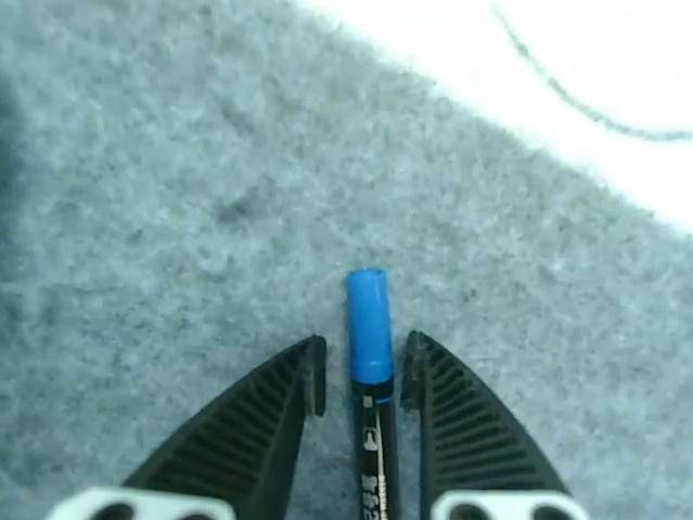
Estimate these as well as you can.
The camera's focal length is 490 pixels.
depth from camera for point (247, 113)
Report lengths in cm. approximately 10.8 centimetres
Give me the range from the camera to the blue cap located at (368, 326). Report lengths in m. approximately 0.112 metres
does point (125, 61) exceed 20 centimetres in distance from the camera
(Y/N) N
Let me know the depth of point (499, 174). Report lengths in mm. approximately 110 millimetres
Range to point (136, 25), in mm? approximately 104 millimetres
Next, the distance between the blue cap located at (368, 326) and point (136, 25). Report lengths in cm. approximately 8.2 centimetres
